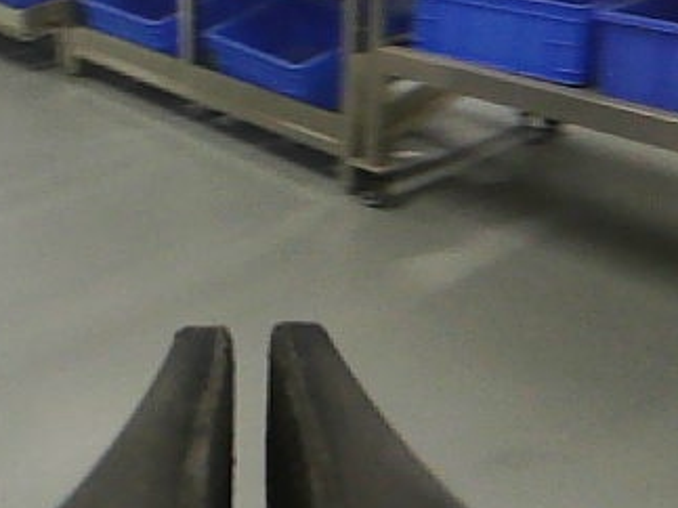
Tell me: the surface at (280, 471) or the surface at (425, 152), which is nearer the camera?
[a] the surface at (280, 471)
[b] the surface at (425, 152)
a

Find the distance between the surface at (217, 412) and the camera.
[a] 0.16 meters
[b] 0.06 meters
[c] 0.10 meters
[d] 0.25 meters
c

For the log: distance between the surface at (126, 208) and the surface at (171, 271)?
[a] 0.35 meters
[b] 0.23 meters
a

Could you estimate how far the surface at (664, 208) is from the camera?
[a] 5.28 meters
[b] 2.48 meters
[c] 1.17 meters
b

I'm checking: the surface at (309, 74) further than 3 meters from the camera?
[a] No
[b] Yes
a

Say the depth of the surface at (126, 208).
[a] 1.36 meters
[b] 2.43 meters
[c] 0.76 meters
b

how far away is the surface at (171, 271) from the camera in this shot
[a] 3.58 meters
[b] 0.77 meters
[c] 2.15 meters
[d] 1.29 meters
c

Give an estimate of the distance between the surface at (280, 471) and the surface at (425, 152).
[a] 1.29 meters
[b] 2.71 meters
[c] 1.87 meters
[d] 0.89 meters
b

